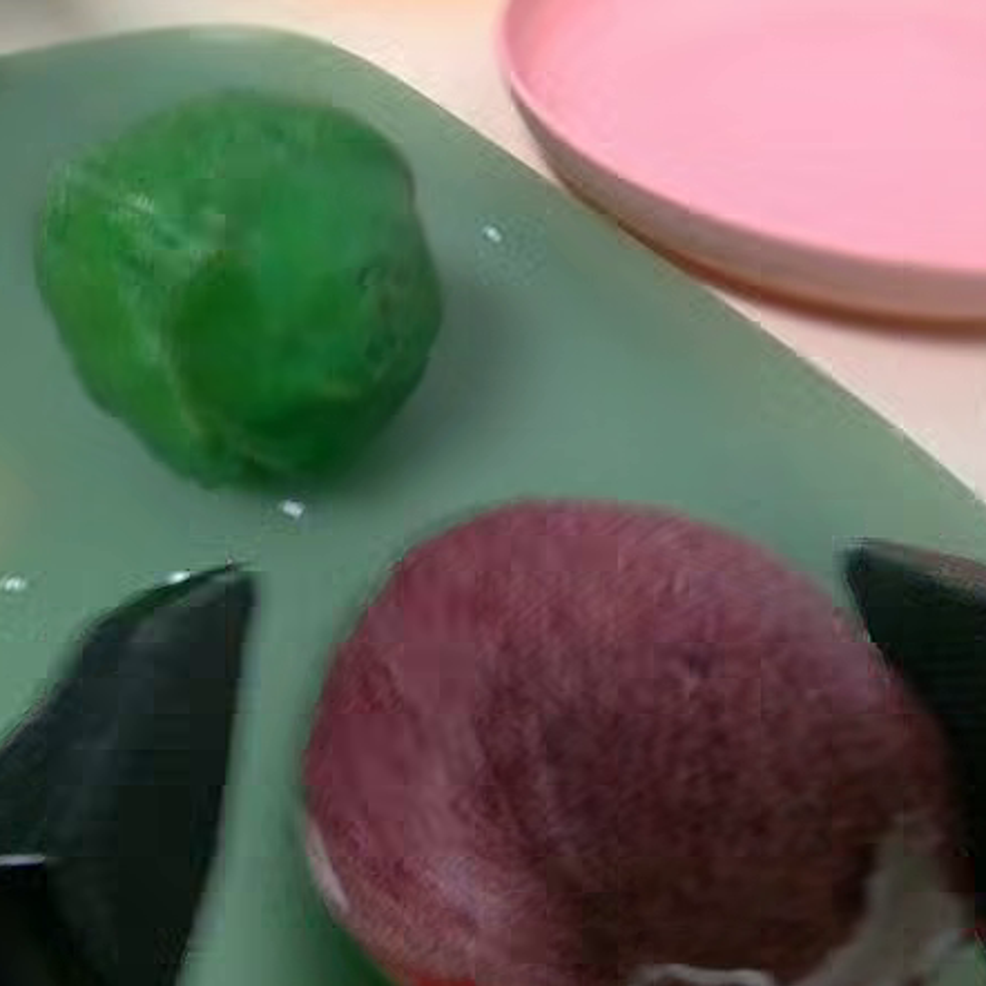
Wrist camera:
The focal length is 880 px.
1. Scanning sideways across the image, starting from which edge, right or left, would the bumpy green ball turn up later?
right
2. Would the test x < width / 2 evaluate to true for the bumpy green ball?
yes
